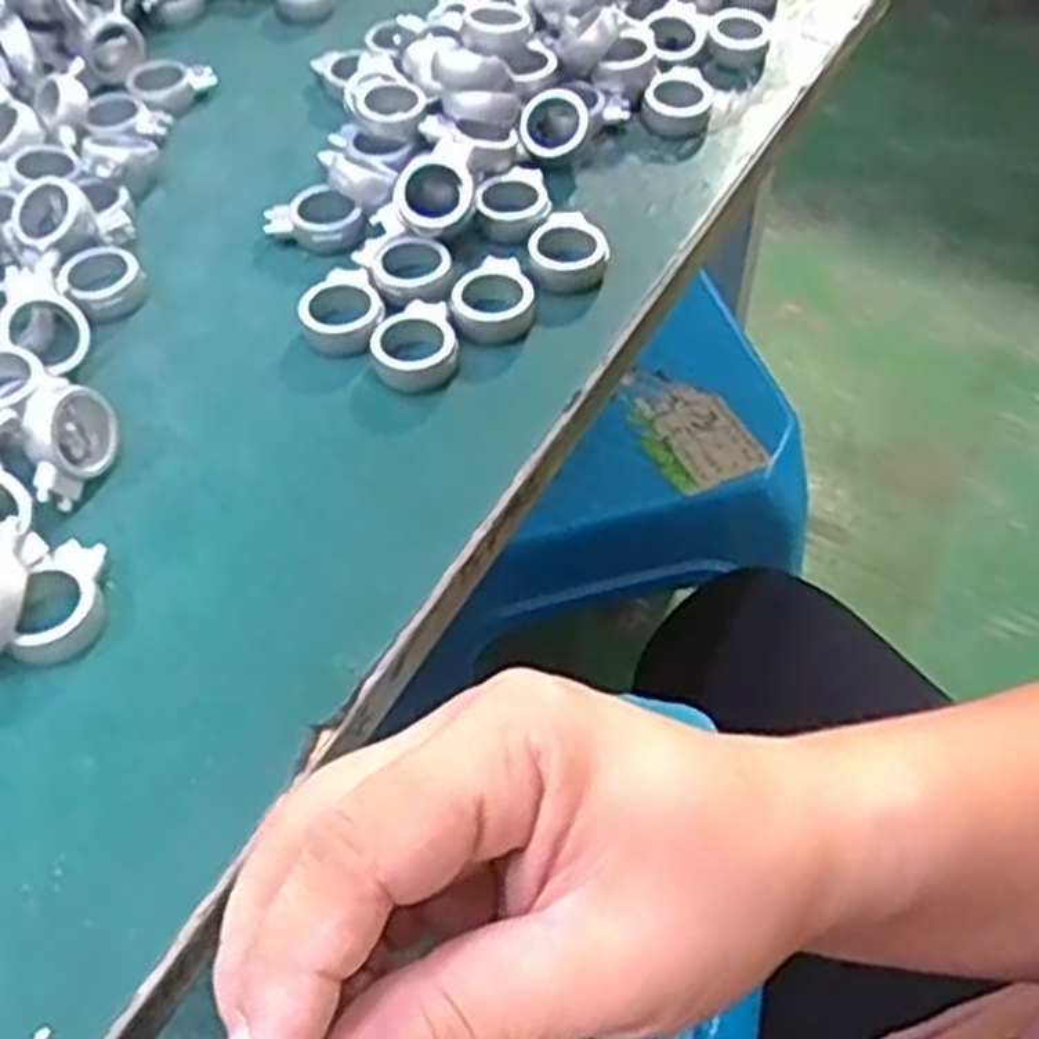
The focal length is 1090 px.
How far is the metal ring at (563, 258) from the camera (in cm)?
35.9
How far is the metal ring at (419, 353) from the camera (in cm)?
33.3
